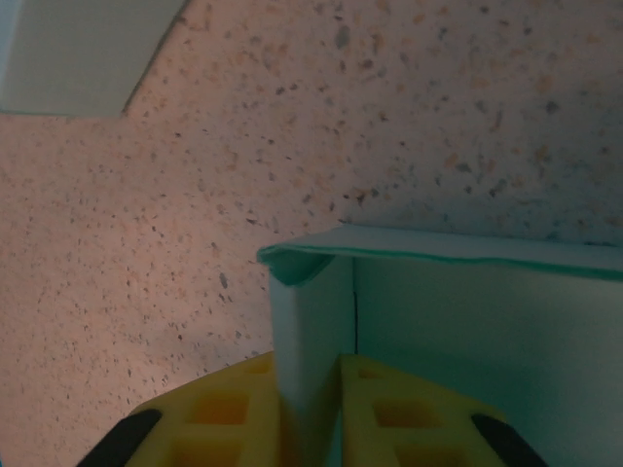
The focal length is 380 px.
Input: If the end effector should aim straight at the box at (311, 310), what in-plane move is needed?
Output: 0.1 cm to the left, 2.8 cm up
